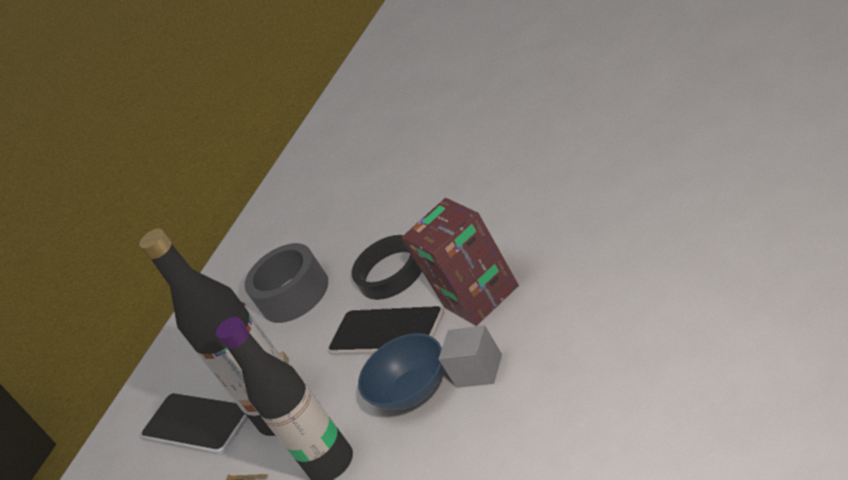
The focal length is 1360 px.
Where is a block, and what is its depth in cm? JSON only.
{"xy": [470, 356], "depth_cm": 150.8}
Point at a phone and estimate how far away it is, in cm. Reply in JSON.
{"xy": [195, 423], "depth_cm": 170.6}
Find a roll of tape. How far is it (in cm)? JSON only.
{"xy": [391, 282], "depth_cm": 171.9}
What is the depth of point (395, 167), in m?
1.951
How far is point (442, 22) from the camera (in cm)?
220.7
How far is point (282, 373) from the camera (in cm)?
145.8
